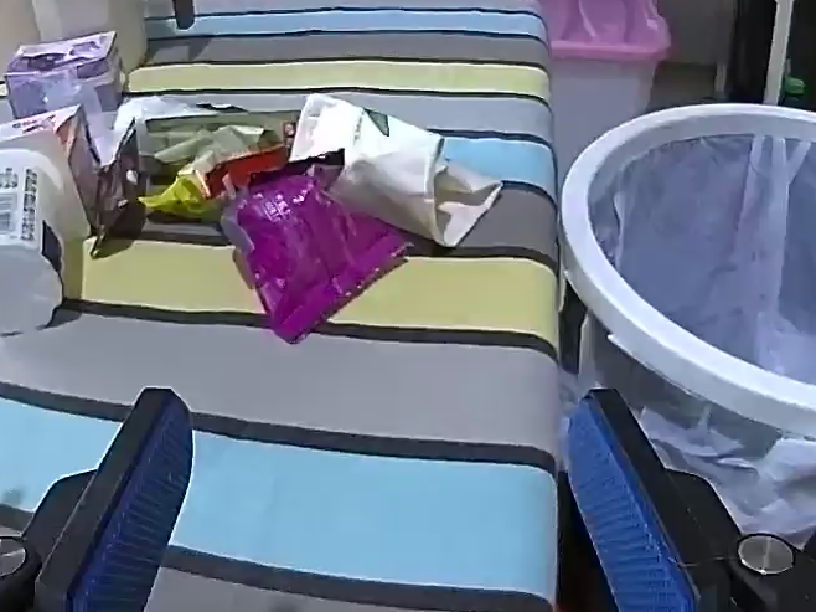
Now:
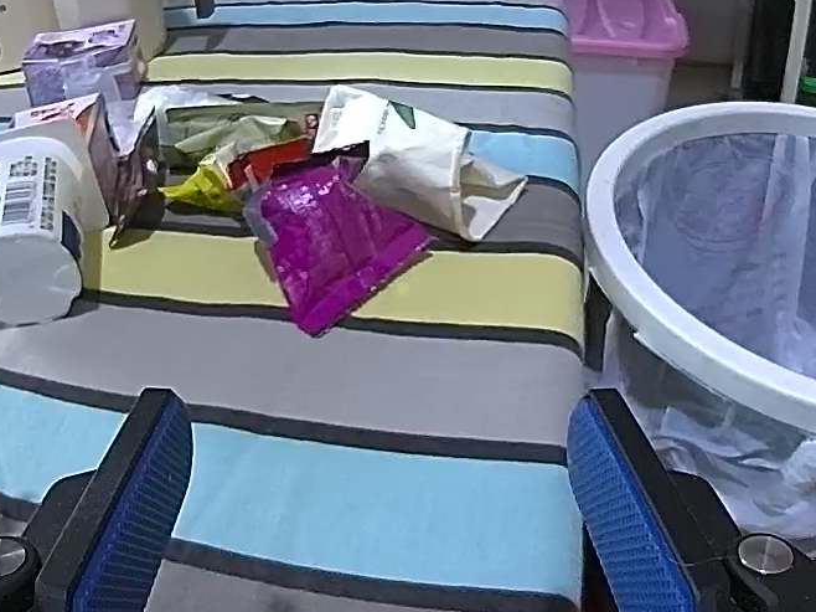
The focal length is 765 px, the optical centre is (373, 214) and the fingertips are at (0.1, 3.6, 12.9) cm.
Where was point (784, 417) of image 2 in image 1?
[759, 416]
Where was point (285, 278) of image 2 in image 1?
[262, 285]
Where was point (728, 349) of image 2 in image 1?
[703, 350]
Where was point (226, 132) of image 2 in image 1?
[205, 142]
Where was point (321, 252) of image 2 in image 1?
[297, 259]
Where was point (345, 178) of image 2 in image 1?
[320, 186]
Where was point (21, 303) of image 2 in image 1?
[4, 313]
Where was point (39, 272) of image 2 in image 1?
[20, 282]
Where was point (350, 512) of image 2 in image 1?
[328, 514]
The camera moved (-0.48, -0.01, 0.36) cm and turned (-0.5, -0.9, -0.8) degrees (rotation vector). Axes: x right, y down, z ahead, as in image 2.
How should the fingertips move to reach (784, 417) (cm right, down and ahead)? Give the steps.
Match in image 1: (759, 416)
Lens distortion: too large to triangulate
Estimated depth ~ 21.7 cm
Right of the camera ~ 13.4 cm
Down from the camera ~ 6.6 cm
Offset = (right, down, depth) - fingertips = (13.4, 6.6, 21.7) - (0.1, 3.6, 12.9) = (13.3, 3.0, 8.8) cm
Between the fingers? no
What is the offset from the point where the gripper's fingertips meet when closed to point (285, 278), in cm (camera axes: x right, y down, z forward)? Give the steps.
Match in image 1: (262, 285)
Lens distortion: too large to triangulate
Estimated depth ~ 27.5 cm
Right of the camera = (x - centre x) * depth / focal length = (285 - 373) * 27.5 / 765 = -3.2 cm
Down from the camera = (y - centre y) * depth / focal length = (278 - 214) * 27.5 / 765 = 2.3 cm
Offset = (right, down, depth) - fingertips = (-3.2, 2.3, 27.5) - (0.1, 3.6, 12.9) = (-3.3, -1.3, 14.6) cm
Between the fingers? no
